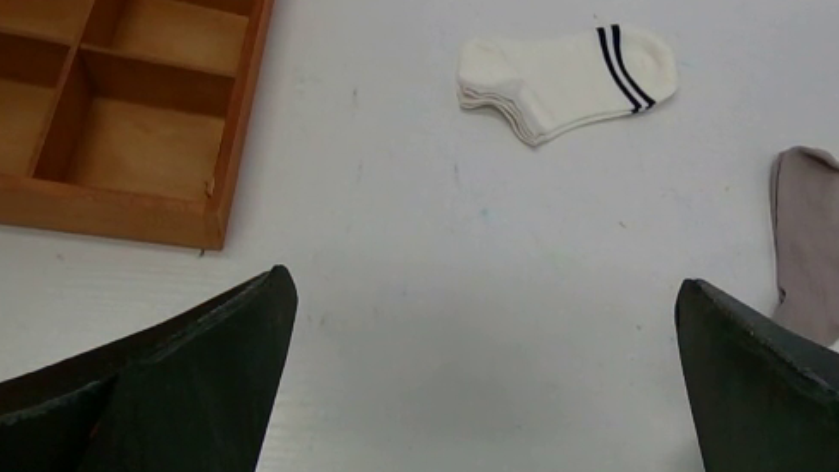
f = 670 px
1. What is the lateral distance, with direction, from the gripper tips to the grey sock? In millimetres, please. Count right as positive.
247
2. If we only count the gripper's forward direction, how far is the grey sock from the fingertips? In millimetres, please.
201
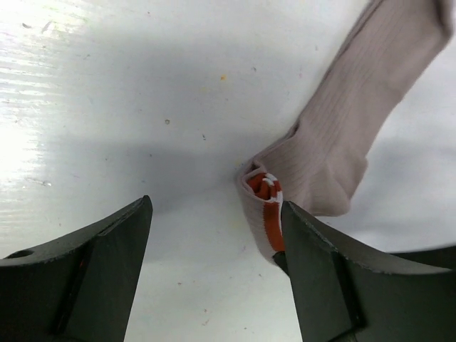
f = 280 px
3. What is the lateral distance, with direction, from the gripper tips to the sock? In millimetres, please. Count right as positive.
75
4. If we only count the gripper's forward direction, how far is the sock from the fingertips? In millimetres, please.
67
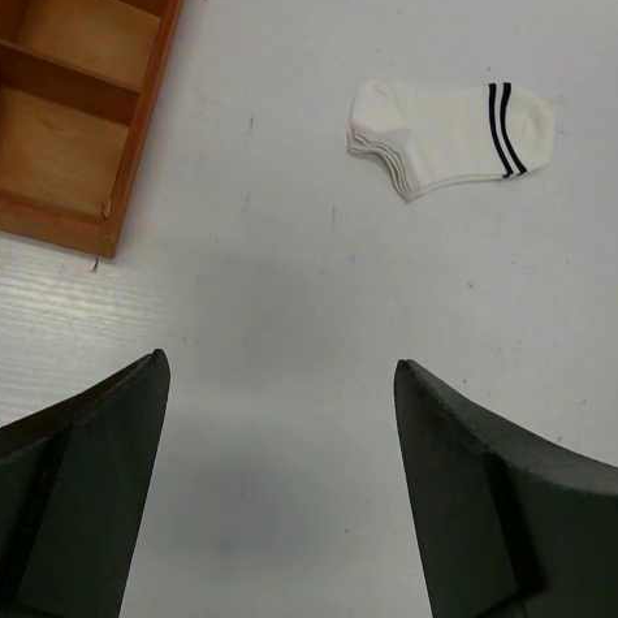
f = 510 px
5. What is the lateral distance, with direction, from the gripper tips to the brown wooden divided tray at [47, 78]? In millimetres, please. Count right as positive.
-144
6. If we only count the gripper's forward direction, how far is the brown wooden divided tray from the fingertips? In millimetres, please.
206
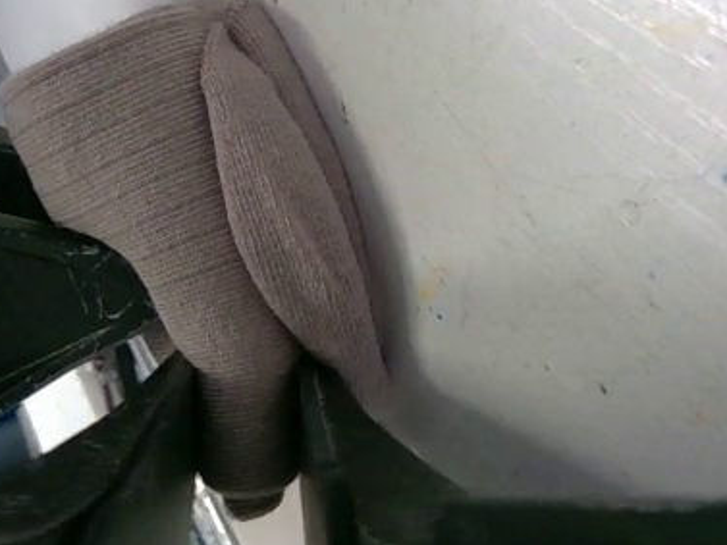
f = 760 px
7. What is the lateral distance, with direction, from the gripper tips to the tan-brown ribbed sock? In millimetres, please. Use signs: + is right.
-13
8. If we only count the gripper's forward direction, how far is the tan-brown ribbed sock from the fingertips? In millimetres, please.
16
